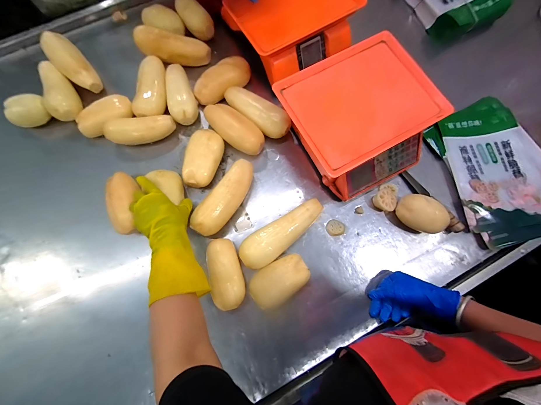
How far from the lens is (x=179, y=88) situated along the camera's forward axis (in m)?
0.544

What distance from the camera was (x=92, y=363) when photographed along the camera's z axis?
1.500 ft

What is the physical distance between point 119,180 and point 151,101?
203 mm

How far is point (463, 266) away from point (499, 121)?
357 mm

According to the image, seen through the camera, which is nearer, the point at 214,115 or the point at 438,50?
the point at 214,115

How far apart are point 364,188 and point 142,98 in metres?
0.559

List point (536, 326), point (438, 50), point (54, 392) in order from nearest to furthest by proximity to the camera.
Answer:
point (536, 326)
point (54, 392)
point (438, 50)

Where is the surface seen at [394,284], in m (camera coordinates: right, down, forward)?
(0.249, 0.164, 0.454)

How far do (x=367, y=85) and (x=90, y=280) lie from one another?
2.359 feet

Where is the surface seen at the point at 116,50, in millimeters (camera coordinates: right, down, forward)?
(-427, -423, 630)

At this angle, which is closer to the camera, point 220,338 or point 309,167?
point 220,338

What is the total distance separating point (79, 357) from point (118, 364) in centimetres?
7.9

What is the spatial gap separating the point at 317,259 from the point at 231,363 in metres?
0.278

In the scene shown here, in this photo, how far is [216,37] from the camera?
0.634 metres

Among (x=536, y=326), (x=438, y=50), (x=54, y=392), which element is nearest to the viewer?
(x=536, y=326)

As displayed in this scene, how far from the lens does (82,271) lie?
0.498 meters

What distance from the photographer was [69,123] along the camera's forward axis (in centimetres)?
58.3

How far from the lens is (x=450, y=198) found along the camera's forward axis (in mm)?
533

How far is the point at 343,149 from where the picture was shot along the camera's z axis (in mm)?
446

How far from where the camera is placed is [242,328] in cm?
48.2

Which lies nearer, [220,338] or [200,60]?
[220,338]

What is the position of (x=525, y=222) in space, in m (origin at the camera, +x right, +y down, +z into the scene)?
(0.562, 0.045, 0.500)

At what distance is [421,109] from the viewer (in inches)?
18.15
